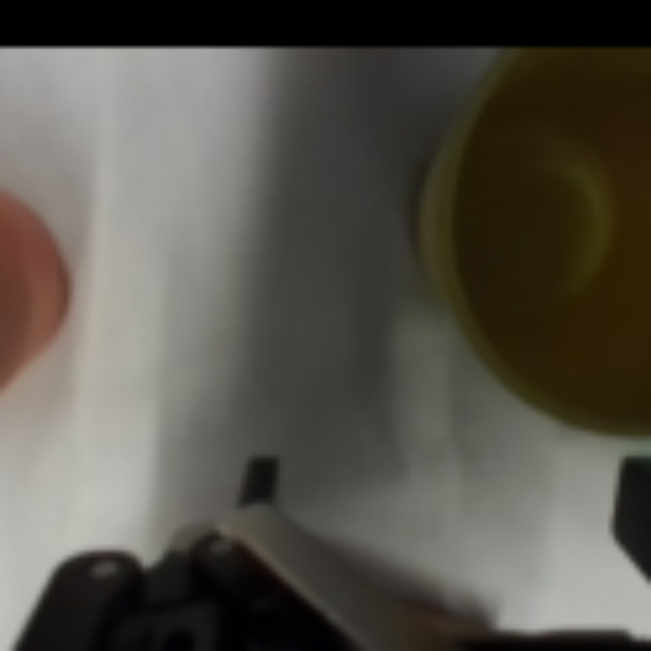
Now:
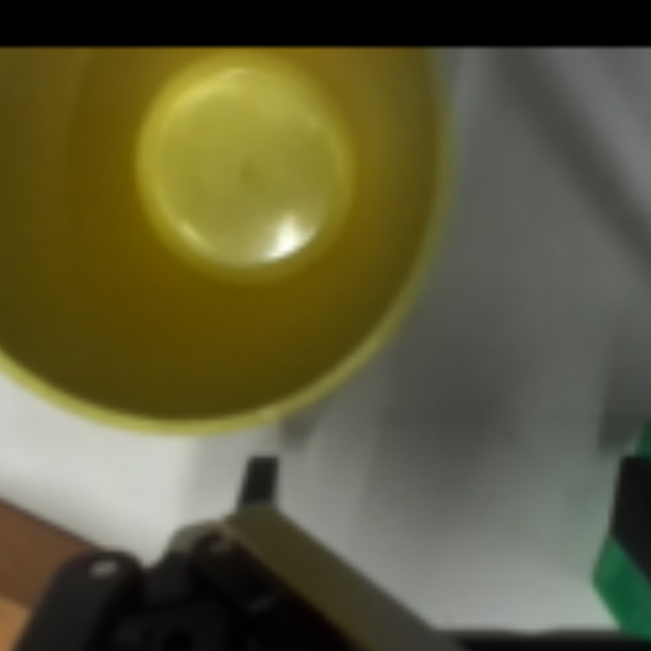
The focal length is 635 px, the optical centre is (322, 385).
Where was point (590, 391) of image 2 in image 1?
out of view
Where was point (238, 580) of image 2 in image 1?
on the gripper
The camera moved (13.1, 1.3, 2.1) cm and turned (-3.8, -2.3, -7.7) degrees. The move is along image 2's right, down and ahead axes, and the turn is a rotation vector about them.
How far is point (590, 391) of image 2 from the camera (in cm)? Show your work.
Match in image 1: out of view, so can't triangulate
Depth ~ 17.9 cm
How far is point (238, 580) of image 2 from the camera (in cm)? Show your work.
Match in image 1: it moves with the camera, so can't triangulate
Depth ~ 9.9 cm
